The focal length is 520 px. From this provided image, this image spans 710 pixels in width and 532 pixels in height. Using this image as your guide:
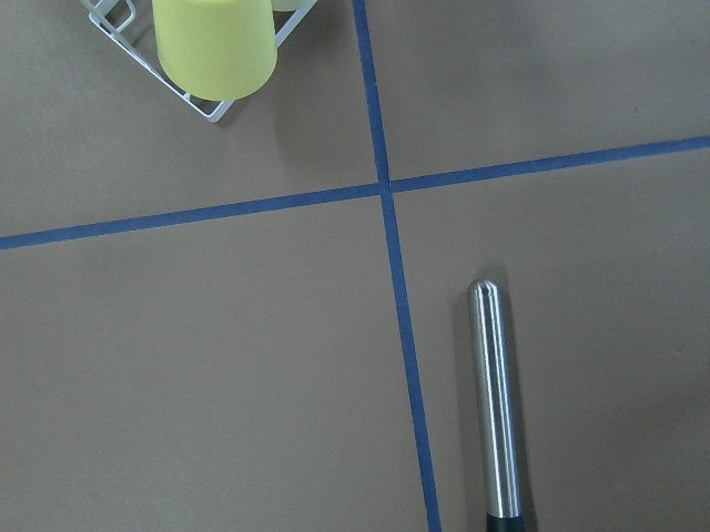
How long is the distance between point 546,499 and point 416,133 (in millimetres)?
300

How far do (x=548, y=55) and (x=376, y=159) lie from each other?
0.159m

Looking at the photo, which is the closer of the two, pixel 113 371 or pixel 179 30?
pixel 179 30

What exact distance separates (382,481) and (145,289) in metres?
0.239

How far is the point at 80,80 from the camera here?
0.418 metres

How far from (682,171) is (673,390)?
170 millimetres

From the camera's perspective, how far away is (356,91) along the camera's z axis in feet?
1.349

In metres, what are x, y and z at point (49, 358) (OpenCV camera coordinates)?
(-0.244, 0.071, 0.410)

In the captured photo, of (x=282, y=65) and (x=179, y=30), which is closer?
(x=179, y=30)

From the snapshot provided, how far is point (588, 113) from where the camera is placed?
0.405 m

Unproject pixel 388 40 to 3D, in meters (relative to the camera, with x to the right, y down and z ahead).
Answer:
(0.027, -0.183, 0.412)

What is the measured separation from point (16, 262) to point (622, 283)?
0.480 m

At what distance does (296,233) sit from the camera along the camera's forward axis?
1.338ft

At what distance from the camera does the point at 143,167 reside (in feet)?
1.357

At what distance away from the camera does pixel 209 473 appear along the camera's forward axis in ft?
1.321

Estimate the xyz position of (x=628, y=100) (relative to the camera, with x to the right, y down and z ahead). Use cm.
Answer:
(21.4, -13.3, 40.4)

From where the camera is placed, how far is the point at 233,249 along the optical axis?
40.9 cm

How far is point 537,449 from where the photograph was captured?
396 millimetres

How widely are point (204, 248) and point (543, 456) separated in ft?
1.012

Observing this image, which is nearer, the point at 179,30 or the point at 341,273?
the point at 179,30

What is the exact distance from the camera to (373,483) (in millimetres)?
398
